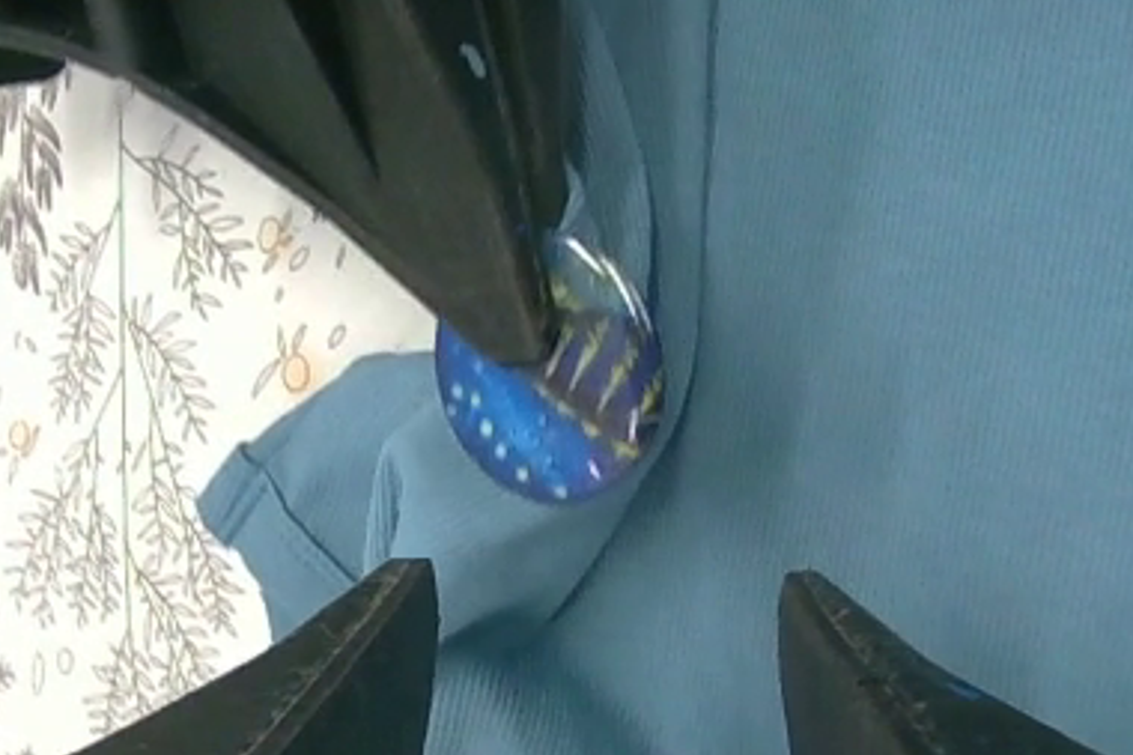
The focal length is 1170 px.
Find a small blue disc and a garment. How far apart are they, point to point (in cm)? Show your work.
Small blue disc: pixel (562, 425), depth ≈ 18.2 cm
Garment: pixel (1086, 132), depth ≈ 19.7 cm
Offset across the image ≈ 10.1 cm
Depth offset = 19.7 − 18.2 = 1.5 cm
Distance = √(offset across the image² + depth offset²) = √(10.1² + 1.5²) = 10.2 cm
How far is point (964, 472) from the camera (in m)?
0.20
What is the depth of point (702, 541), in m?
0.23
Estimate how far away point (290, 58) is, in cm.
17.6
